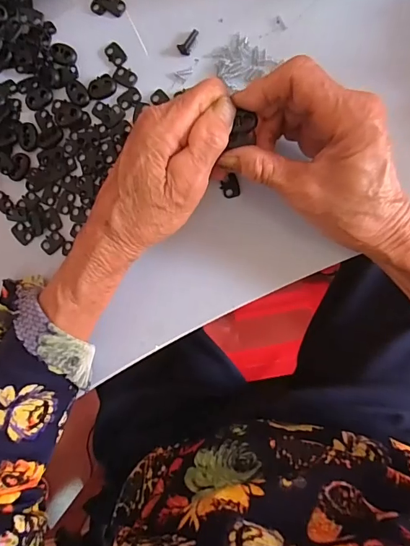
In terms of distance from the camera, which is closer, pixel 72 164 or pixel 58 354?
pixel 58 354

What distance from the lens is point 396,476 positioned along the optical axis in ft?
1.066

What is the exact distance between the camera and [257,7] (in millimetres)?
290

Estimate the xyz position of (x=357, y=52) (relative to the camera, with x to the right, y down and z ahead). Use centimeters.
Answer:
(10.9, -15.8, 28.8)

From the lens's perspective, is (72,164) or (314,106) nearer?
(314,106)

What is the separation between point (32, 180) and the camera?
0.312m

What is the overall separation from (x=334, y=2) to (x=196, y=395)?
14.52 inches

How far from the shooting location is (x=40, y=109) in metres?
0.311

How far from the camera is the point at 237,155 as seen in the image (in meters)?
0.238

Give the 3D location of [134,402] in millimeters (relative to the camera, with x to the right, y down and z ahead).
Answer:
(-74, 137, 431)

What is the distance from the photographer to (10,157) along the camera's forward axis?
0.308 m

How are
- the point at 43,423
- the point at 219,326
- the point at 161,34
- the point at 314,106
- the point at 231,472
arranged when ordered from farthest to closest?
the point at 219,326
the point at 231,472
the point at 161,34
the point at 43,423
the point at 314,106

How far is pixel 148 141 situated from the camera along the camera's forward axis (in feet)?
0.721

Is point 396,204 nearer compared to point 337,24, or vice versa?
point 396,204

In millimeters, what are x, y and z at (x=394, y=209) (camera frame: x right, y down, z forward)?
(108, -36, 232)

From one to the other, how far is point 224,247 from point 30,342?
0.148m

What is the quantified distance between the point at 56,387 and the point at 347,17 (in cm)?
32.6

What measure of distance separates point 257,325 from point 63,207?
2.782 ft

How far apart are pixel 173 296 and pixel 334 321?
0.264 metres

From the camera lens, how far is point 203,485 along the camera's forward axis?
0.358 m

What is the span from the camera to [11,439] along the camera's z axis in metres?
0.259

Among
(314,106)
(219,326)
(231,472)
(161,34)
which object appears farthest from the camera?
(219,326)

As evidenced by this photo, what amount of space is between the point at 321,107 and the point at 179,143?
0.256 feet
